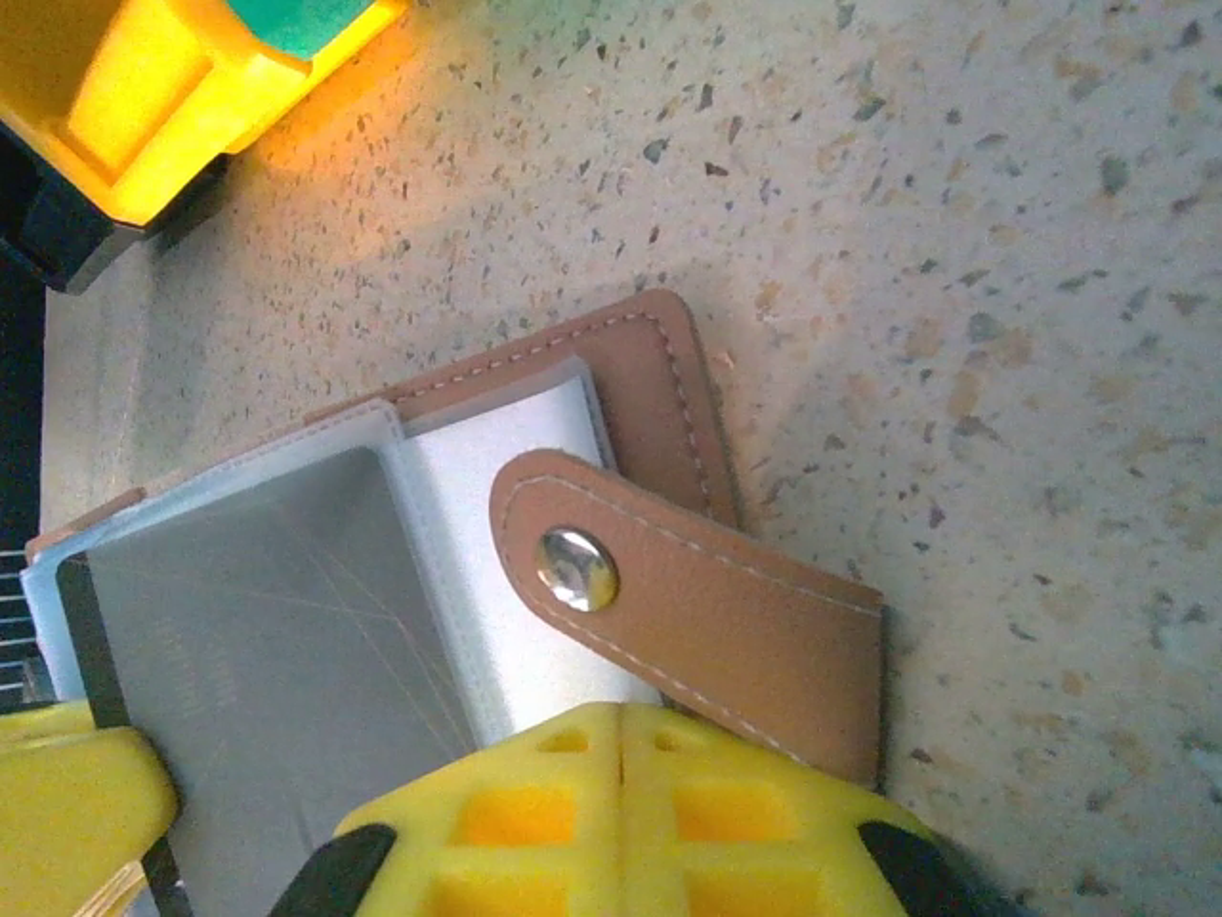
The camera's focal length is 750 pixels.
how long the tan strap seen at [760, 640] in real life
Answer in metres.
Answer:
0.043 m
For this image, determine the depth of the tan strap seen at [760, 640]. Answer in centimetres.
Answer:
7.3 cm
